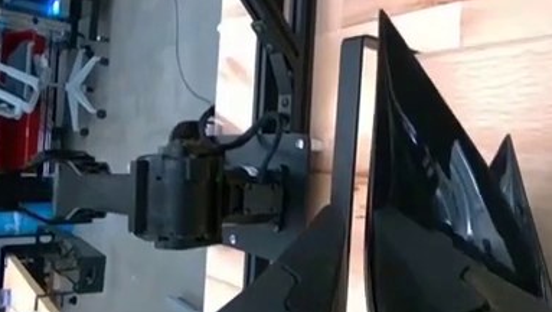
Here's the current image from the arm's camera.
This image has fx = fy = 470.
Q: What's the camera depth reading for the spot at pixel <255, 143>?
(1) 13.5 inches
(2) 19.3 inches
(3) 9.5 inches
A: 2
Q: What's the camera depth reading for the spot at pixel <399, 266>?
(1) 1.0 inches
(2) 5.7 inches
(3) 1.7 inches
(4) 3.2 inches
A: 4
Q: What's the camera depth reading for the spot at pixel <166, 124>?
(1) 104.0 inches
(2) 226.3 inches
(3) 492.5 inches
A: 1
Q: What's the camera depth reading for the spot at pixel <350, 62>?
(1) 24.5 inches
(2) 16.3 inches
(3) 7.2 inches
(4) 10.8 inches
A: 3
Q: What's the camera depth reading for the spot at pixel <417, 286>?
(1) 2.8 inches
(2) 1.4 inches
A: 1
Q: What's the camera depth reading for the spot at pixel <201, 211>?
(1) 9.3 inches
(2) 15.3 inches
A: 2
